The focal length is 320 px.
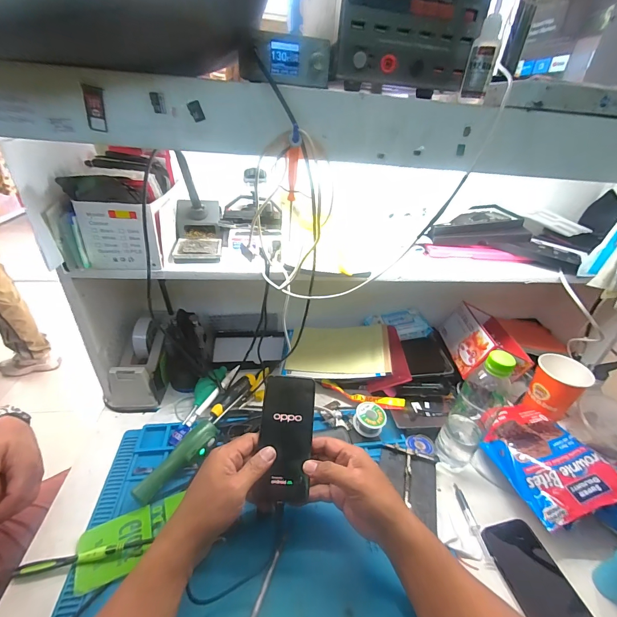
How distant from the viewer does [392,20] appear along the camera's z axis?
294mm

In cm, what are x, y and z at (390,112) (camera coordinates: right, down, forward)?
(7.6, -18.1, 29.5)

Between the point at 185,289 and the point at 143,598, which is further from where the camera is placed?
the point at 185,289

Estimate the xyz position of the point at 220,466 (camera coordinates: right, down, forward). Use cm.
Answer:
(-10.5, 18.8, 37.9)

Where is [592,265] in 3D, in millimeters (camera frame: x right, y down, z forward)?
(385, -58, 425)

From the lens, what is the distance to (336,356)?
0.67m

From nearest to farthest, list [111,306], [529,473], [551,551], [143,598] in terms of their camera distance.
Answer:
[143,598] → [551,551] → [529,473] → [111,306]

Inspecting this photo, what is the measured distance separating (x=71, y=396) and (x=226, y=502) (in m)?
1.76

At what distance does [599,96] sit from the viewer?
1.008 ft

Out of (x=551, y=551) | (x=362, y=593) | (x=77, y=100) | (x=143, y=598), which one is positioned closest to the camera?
(x=77, y=100)

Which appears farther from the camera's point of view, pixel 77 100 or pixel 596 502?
pixel 596 502

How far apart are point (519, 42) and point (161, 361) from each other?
78.7cm

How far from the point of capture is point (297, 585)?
1.261ft

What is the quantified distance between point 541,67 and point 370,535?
2268 millimetres

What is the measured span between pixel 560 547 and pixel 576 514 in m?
0.06

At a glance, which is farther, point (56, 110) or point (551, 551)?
point (551, 551)

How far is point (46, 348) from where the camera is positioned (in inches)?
63.79

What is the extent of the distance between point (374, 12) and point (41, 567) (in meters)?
0.70

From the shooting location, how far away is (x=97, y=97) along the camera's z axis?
273 mm

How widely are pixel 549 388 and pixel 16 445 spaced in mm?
880

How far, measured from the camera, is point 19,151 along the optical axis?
1.140 feet

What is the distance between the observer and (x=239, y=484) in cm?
36.1

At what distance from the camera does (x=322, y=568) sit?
39.8cm
